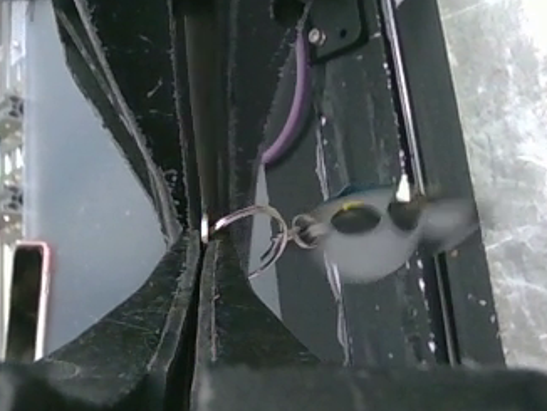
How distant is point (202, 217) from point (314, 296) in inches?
13.37

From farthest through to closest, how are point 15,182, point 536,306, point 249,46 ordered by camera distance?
point 15,182 > point 536,306 > point 249,46

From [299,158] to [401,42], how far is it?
11.2 centimetres

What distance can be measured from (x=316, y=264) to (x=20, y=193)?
1.497ft

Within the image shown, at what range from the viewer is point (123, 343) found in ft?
0.280

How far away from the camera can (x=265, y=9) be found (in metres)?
0.123

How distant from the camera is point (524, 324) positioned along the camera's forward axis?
38.6 centimetres

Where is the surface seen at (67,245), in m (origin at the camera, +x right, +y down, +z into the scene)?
(-0.222, 0.043, 0.703)

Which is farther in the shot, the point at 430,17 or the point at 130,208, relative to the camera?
the point at 130,208

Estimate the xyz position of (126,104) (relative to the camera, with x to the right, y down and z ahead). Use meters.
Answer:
(-0.030, -0.020, 0.130)

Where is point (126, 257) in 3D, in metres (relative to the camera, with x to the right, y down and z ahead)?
(-0.142, 0.050, 0.635)

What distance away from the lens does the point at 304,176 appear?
1.623 ft

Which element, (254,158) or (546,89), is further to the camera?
(546,89)

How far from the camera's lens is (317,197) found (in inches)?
19.11

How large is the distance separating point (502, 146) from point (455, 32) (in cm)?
8.4

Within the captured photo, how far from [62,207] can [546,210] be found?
1.682 feet

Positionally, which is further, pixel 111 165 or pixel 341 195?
pixel 111 165

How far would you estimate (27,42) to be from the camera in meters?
0.820

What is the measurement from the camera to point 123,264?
2.087ft

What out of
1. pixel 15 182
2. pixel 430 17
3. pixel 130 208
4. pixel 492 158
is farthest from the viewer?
pixel 15 182

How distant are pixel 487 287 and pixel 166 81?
0.324m

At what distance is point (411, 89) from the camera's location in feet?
1.481

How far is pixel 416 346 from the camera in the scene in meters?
0.426
